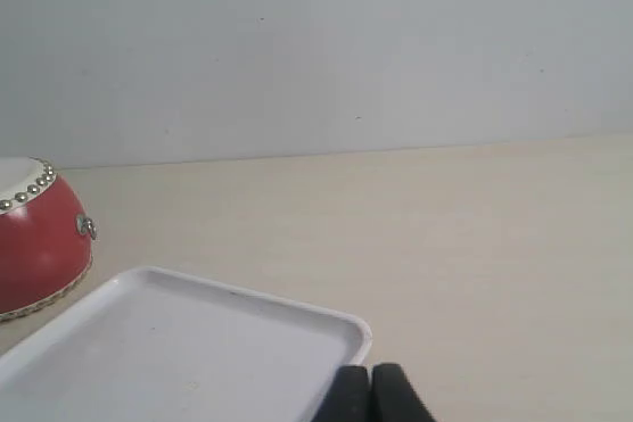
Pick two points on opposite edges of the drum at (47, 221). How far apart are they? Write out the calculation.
Actual size ≈ 12.1 cm
Opposite edges: (47, 163), (47, 304)
Size in pixels = 304 − 163 = 141 px
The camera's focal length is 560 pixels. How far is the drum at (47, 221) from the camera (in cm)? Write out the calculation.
Distance from the camera = focal length × actual size / size in pixels = 560 × 12.1 / 141 = 48.1 cm
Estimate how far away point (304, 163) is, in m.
0.690
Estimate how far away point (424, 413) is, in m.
0.095
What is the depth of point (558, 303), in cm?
42.1
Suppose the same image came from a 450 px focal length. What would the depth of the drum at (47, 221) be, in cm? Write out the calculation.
Distance from the camera = focal length × actual size / size in pixels = 450 × 12.1 / 141 = 38.6 cm
